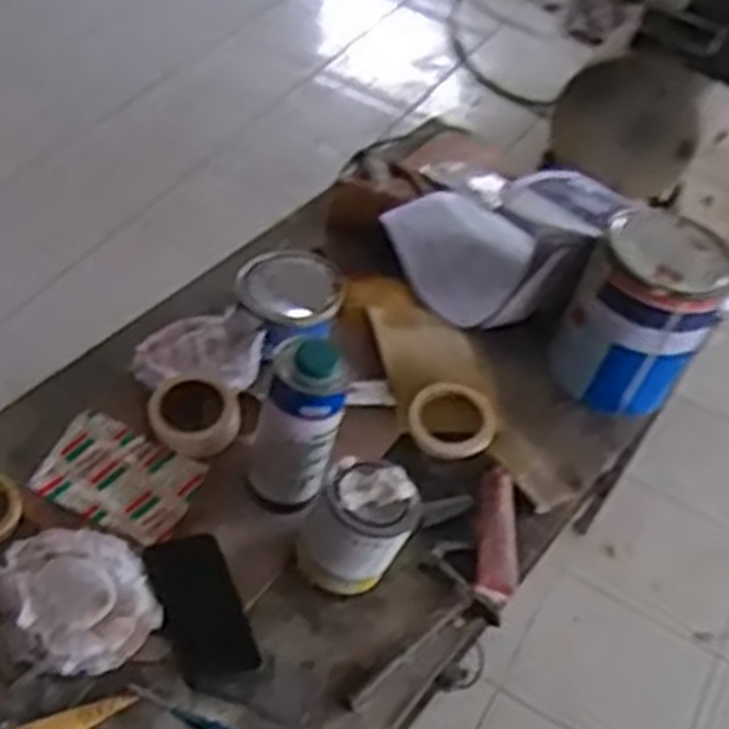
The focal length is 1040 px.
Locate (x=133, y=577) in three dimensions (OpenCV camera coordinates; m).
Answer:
(-0.243, 0.223, 1.061)

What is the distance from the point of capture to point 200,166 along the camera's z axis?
2.62 meters

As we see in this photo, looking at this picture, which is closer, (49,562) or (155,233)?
(49,562)

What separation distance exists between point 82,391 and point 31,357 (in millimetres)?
907

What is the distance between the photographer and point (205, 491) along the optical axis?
3.823 ft

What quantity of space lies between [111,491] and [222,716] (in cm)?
28.9

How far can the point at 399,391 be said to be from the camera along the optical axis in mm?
1337

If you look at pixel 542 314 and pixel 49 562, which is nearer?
pixel 49 562

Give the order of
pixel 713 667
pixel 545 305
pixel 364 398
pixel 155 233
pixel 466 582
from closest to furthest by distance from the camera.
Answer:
pixel 466 582 < pixel 364 398 < pixel 545 305 < pixel 713 667 < pixel 155 233

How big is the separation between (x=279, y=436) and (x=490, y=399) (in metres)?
0.36

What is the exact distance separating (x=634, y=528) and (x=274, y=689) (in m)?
1.25

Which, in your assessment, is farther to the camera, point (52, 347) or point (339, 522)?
point (52, 347)

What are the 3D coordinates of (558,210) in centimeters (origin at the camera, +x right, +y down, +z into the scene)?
(29.2, -23.7, 170.8)

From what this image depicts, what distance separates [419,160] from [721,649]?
1016 mm

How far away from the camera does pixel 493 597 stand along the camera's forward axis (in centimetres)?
116.3

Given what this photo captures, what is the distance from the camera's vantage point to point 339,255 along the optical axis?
1.55m

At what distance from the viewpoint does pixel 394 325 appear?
1.41 meters

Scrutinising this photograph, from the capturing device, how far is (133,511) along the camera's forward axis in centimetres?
113.9

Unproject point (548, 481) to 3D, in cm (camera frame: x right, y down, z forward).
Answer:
(21.7, 14.5, 131.7)

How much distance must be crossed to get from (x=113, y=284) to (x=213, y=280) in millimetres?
954

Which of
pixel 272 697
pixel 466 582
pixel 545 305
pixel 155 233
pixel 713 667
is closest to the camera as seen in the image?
pixel 272 697

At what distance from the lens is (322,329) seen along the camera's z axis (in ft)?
4.30

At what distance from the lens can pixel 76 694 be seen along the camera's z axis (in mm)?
974
